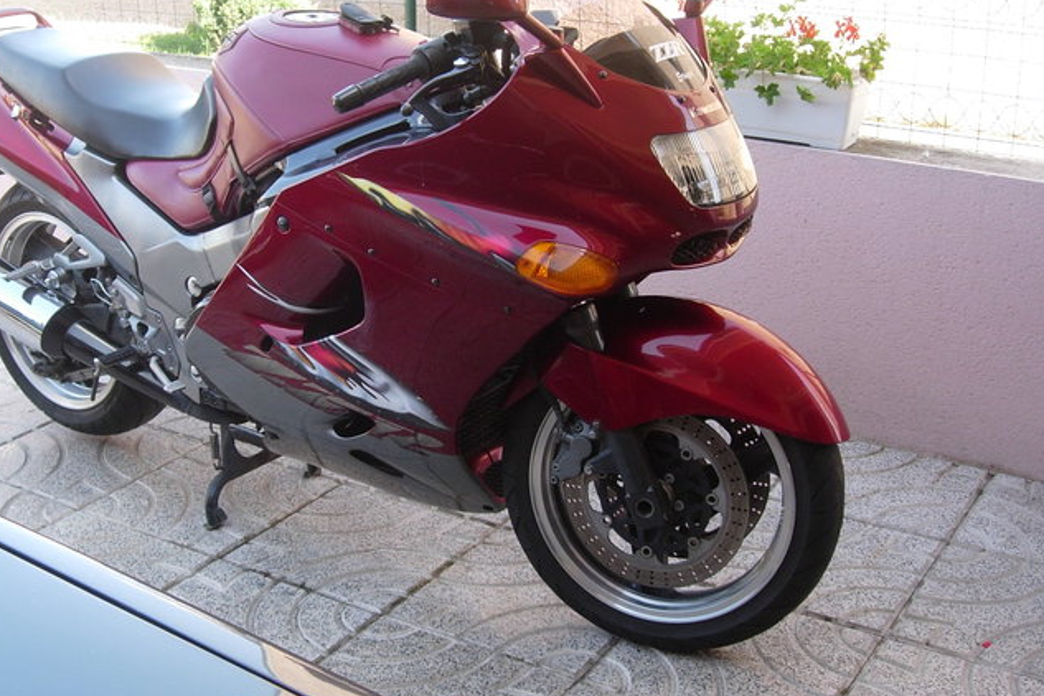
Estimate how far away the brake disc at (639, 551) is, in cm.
242.7
